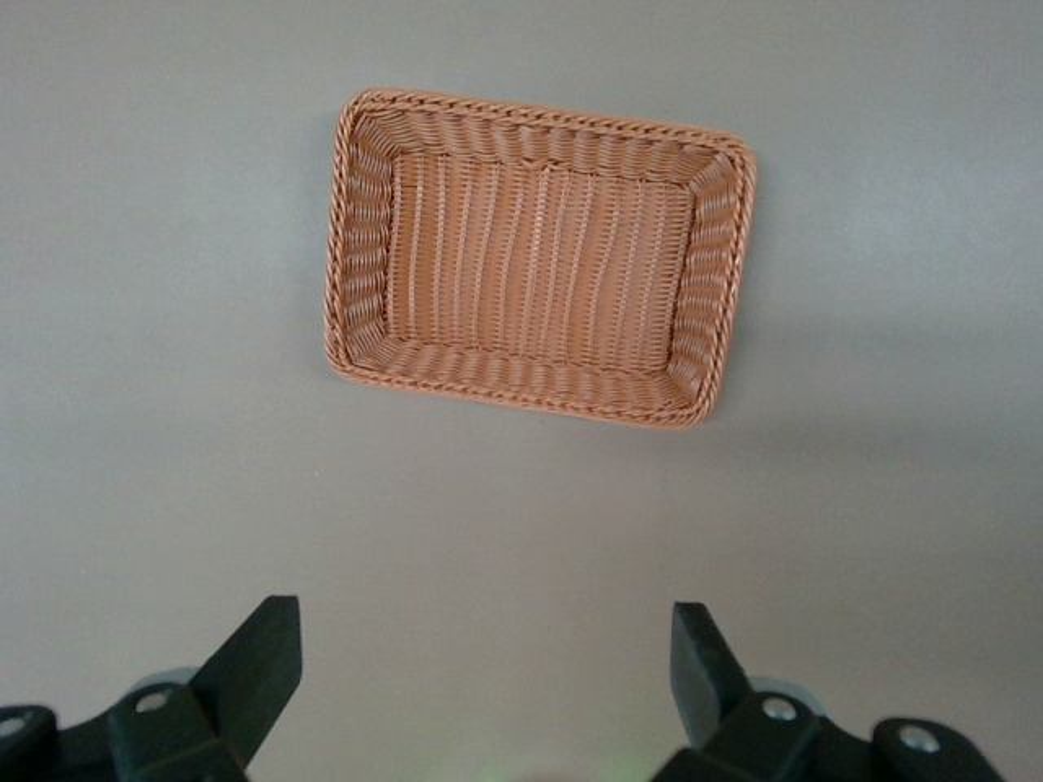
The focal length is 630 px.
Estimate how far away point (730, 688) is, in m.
0.115
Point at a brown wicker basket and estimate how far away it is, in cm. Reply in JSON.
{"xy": [533, 256], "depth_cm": 58.2}
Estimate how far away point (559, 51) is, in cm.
55.3
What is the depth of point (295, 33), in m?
0.565
